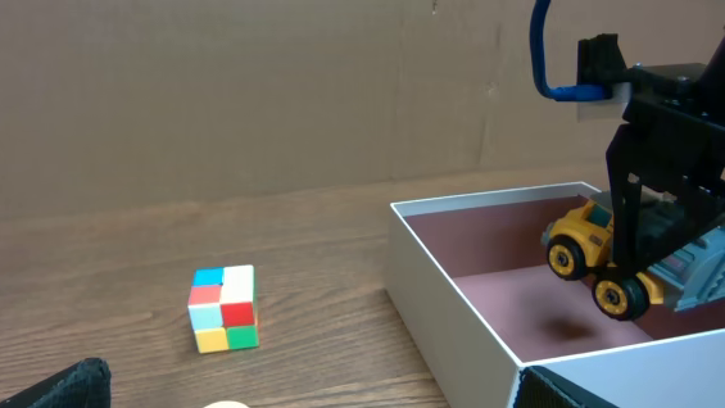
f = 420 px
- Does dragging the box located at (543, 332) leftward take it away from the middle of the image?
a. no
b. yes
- a
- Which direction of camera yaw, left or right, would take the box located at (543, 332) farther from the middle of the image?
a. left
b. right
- a
